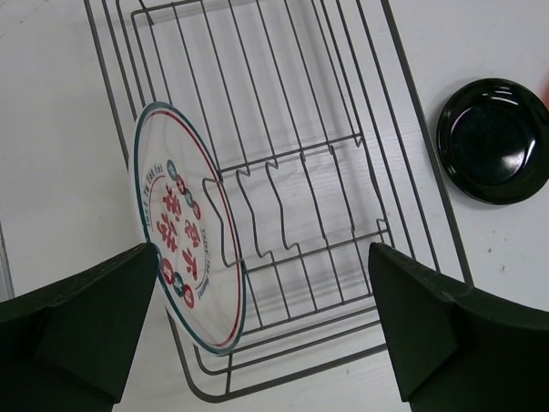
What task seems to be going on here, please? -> Loading or unloading a dish rack
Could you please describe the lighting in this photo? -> Dim and fairly even
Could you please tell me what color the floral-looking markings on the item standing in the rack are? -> Red
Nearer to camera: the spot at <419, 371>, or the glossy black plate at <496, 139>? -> spot at <419, 371>
